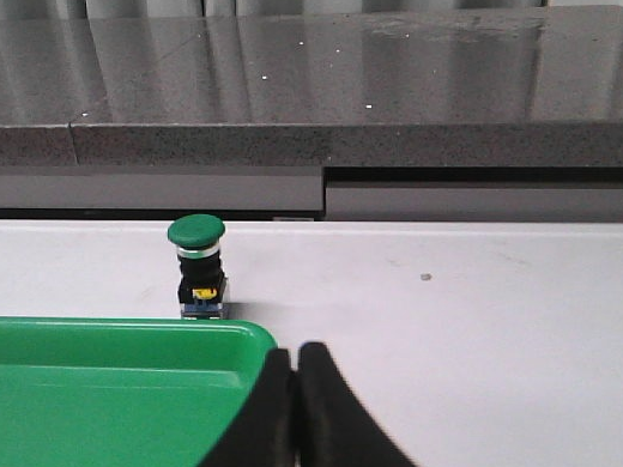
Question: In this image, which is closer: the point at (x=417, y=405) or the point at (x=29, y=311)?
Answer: point at (x=417, y=405)

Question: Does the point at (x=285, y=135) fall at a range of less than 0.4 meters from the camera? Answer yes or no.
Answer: no

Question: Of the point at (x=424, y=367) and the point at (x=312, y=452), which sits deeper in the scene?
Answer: point at (x=424, y=367)

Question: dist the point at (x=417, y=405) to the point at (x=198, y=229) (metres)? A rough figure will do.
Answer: 0.18

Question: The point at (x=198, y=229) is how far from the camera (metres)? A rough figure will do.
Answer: 0.39

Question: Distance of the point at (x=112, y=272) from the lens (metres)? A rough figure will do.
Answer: 0.49

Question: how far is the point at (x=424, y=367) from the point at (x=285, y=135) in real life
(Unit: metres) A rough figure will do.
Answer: 0.23

